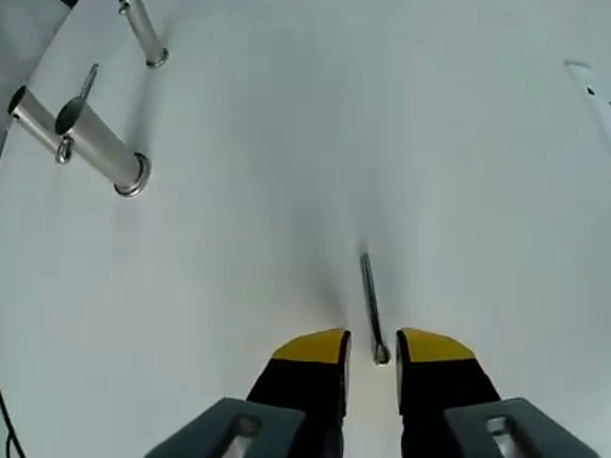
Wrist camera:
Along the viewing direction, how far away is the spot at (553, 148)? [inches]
Depth: 5.8 in.
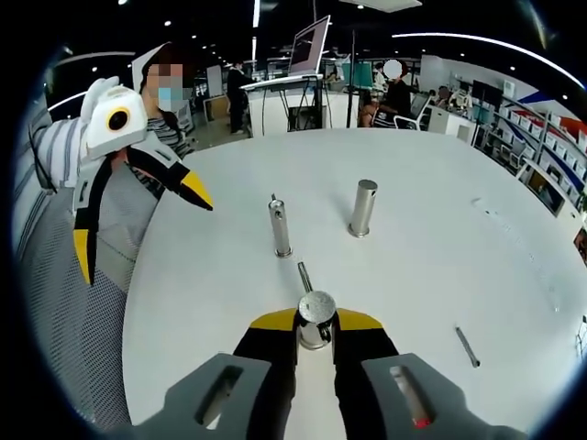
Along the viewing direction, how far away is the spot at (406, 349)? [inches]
Depth: 4.8 in.
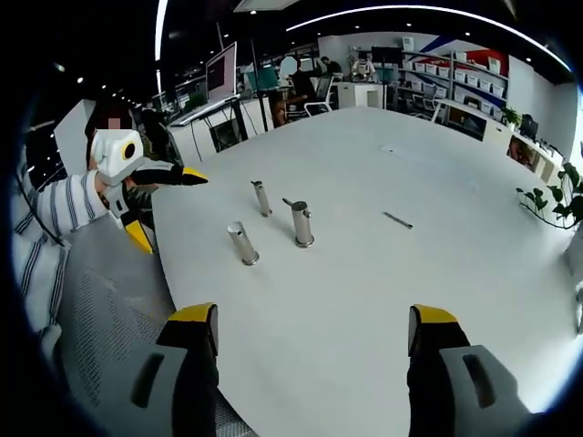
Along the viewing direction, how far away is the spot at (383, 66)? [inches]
Depth: 109.9 in.
